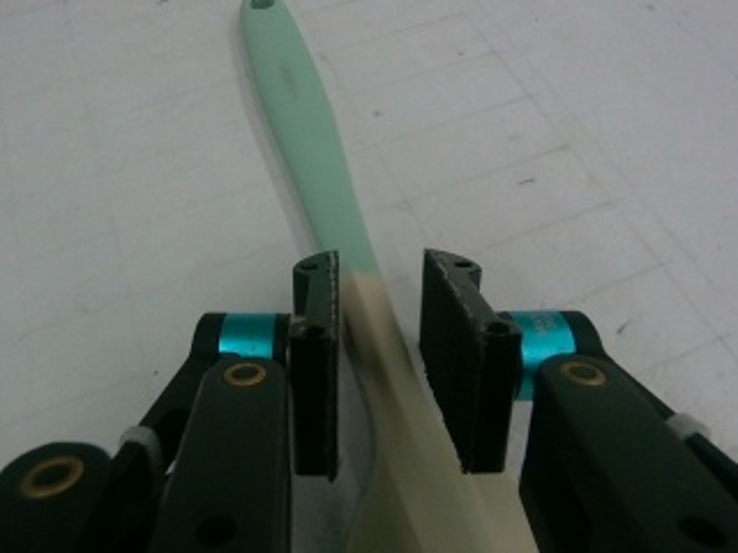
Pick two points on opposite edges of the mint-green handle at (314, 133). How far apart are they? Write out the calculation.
Actual size ≈ 1.6 cm
Edge pixels: (278, 146), (335, 127)
Size in pixels = √((335 − 278)² + (146 − 127)²) = 60 px
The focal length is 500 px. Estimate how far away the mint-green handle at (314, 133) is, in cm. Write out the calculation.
Distance = focal length × actual size / size in pixels = 500 × 1.6 / 60 = 13.3 cm
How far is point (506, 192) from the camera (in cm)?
12.5
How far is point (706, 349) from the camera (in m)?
0.105
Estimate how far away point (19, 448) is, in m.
0.100
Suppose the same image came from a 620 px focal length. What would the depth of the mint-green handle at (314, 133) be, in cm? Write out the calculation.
Distance = focal length × actual size / size in pixels = 620 × 1.6 / 60 = 16.5 cm
